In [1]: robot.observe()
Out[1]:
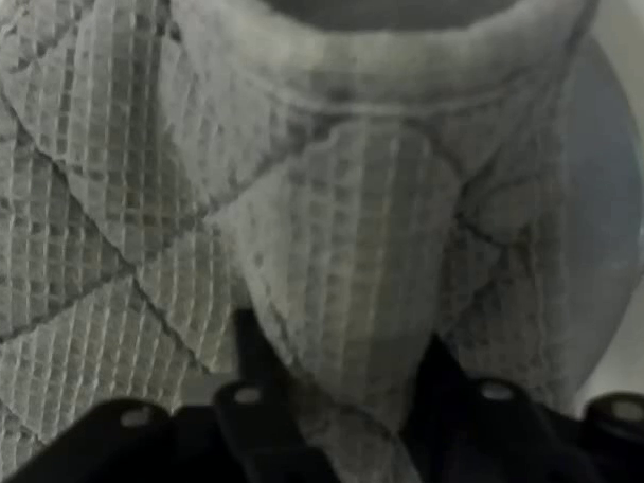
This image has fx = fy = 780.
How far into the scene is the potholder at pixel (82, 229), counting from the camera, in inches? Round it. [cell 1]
6 in

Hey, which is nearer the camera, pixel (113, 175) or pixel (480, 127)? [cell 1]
pixel (480, 127)

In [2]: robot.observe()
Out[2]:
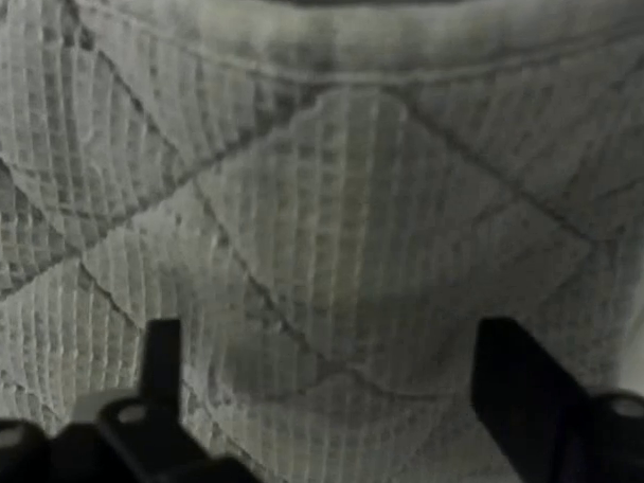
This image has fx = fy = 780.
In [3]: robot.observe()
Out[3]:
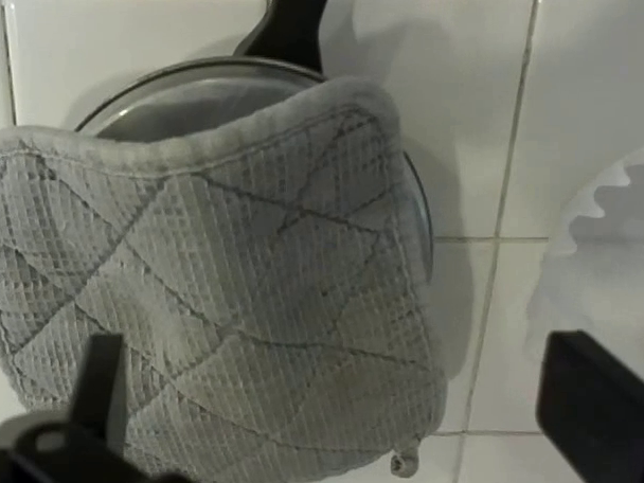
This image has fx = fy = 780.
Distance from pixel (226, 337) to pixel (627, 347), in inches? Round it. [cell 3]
9 in

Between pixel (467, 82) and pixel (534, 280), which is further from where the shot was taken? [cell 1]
pixel (534, 280)

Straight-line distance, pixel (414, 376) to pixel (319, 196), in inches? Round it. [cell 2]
2 in

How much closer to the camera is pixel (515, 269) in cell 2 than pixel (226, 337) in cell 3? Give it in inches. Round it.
4 in

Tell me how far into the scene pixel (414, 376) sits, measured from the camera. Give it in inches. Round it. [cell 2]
7 in

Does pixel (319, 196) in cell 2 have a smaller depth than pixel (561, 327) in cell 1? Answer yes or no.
yes

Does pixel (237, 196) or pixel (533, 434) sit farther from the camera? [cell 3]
pixel (533, 434)

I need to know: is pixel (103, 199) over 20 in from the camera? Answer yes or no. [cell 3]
no

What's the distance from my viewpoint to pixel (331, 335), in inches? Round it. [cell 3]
11 in

